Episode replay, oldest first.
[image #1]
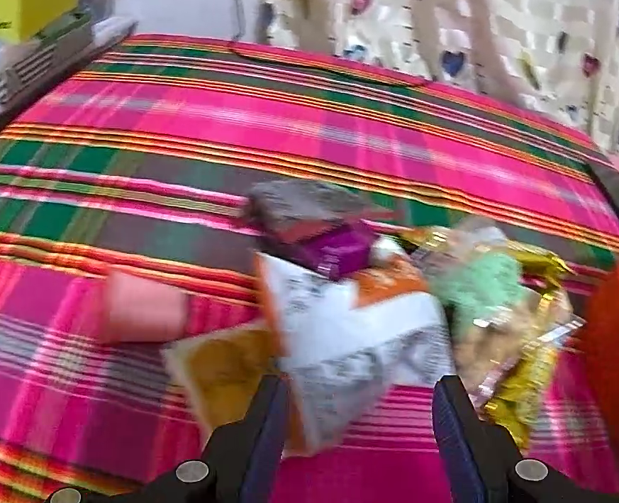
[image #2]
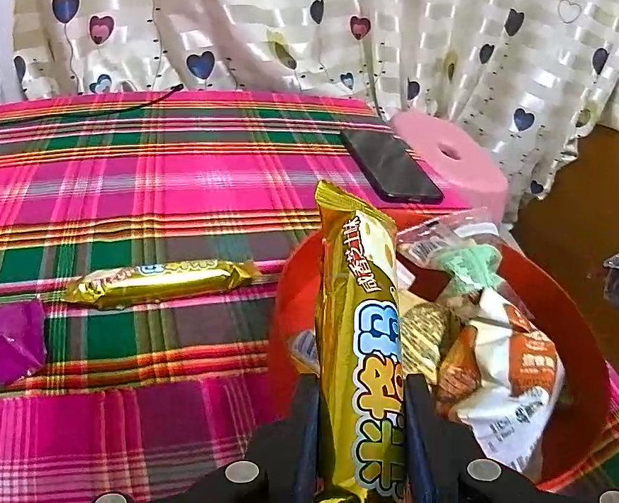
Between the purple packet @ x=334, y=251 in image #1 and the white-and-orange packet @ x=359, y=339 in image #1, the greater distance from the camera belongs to the purple packet.
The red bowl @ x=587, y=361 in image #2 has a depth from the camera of 24.4 centimetres.
